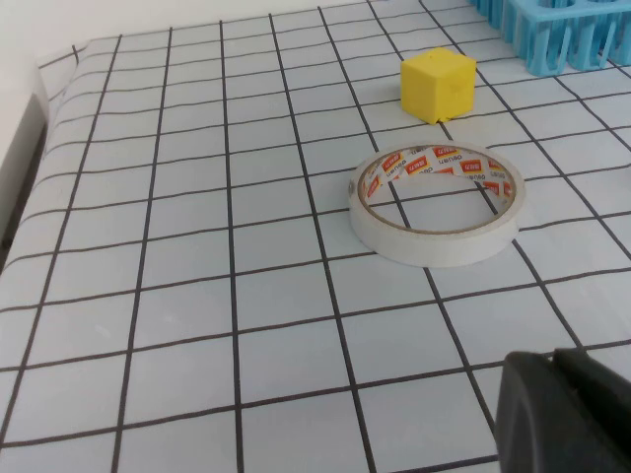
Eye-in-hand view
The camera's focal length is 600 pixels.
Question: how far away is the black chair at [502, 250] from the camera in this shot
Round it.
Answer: I can't find the black chair in this picture.

